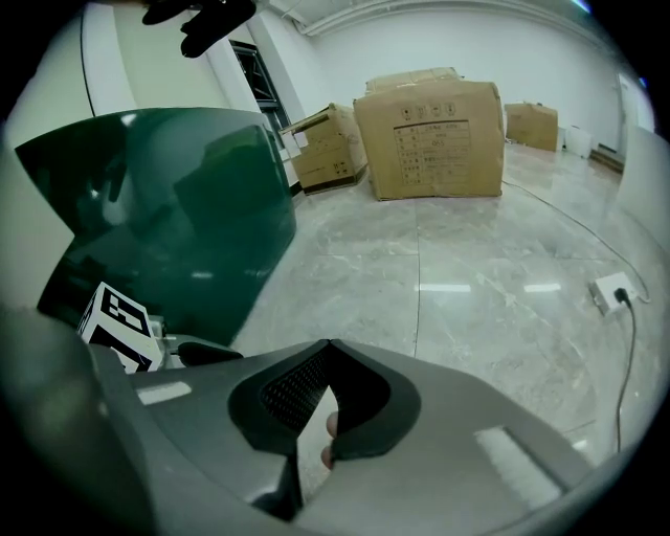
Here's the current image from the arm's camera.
Pick the nearer of point (x=350, y=313) and point (x=393, y=247).
Answer: Point (x=350, y=313).
How far into the scene is point (x=398, y=206), counting from the camera? A rough figure will do. Say it as you would aloud.
Answer: Sixty-one centimetres.
Which is nearer to us in this shot, point (x=198, y=289) or point (x=291, y=170)?
Answer: Point (x=198, y=289).
Check whether point (x=316, y=190) lies at a greater depth than point (x=442, y=308). Return a boolean.
Answer: True
Judging from the image, how far is point (x=398, y=206) from point (x=442, y=308)? A rough figure will do. Say it as you would aloud.
Answer: Forty-seven centimetres.
